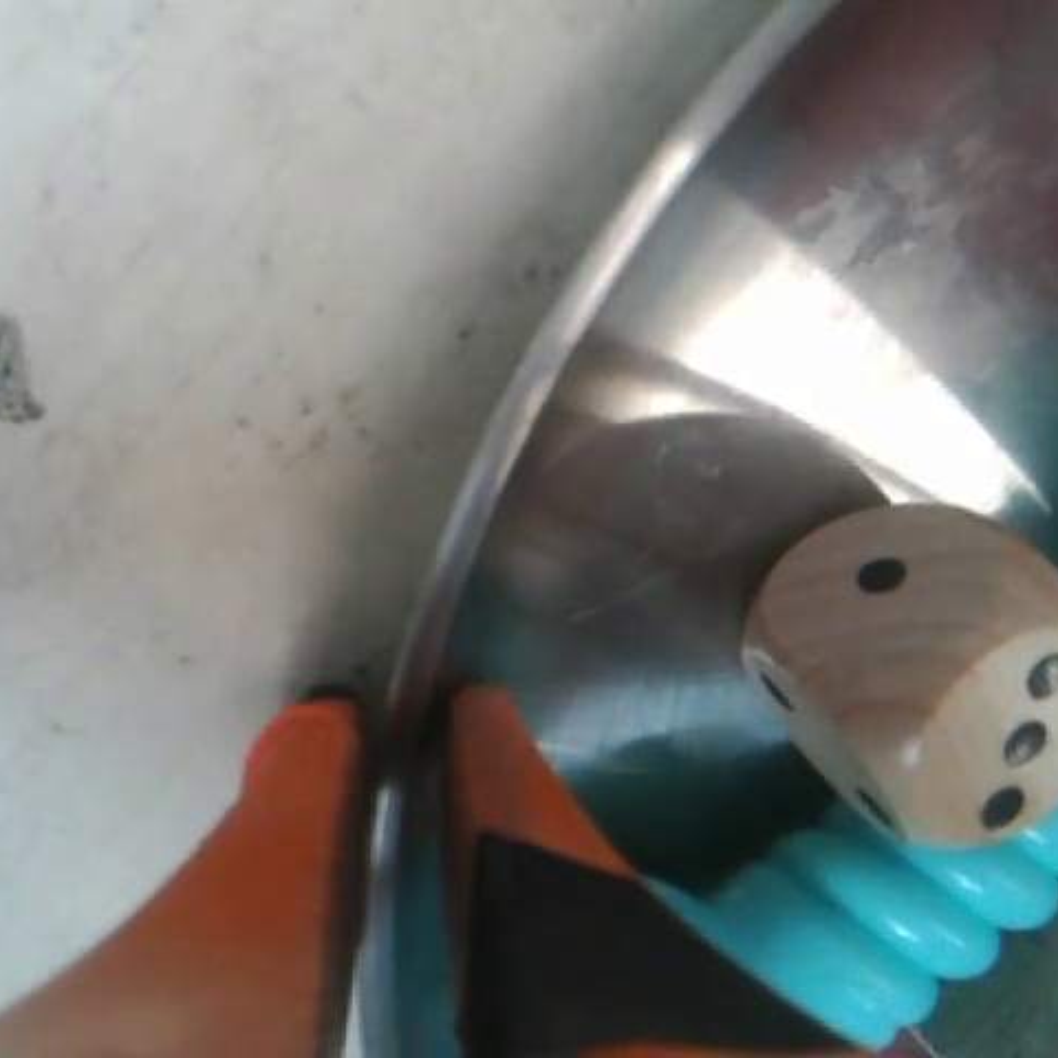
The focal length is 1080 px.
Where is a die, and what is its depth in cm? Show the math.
Pixel: (929, 673)
Opposite edges: (825, 778), (1045, 558)
Apparent size = √((1045 − 825)² + (778 − 558)²) = 311 px
Real size ≈ 3.1 cm
Depth = focal length × real size / apparent size = 1080 × 3.1 / 311 = 10.8 cm
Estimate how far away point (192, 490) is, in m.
0.108
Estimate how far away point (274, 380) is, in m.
0.106
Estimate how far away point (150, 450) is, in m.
0.105
